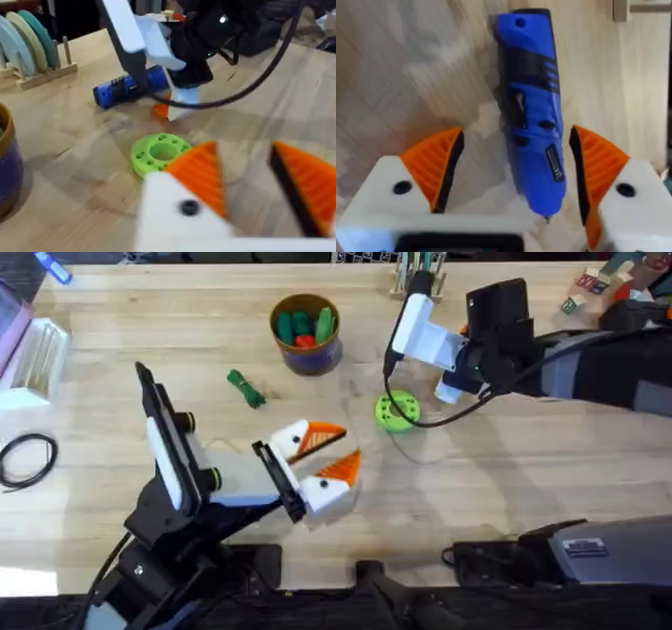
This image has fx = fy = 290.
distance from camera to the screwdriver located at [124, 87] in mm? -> 519
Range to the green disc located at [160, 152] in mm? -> 414
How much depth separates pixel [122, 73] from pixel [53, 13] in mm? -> 2121
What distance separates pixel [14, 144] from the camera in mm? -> 310
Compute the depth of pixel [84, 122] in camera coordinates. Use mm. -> 477
